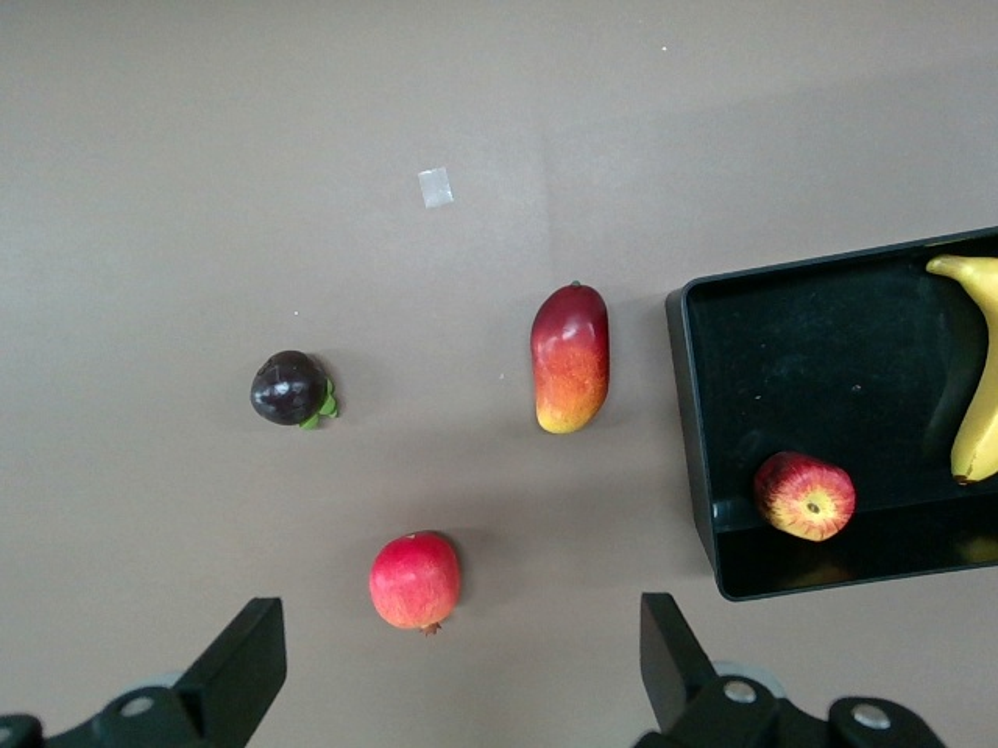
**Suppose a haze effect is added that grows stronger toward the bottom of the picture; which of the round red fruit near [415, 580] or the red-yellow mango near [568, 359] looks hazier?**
The round red fruit.

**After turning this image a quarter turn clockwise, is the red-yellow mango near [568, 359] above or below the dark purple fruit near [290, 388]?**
Below.

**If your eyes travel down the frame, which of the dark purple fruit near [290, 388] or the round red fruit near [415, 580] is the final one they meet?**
The round red fruit.

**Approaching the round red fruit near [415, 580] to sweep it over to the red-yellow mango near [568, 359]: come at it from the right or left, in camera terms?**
Left.

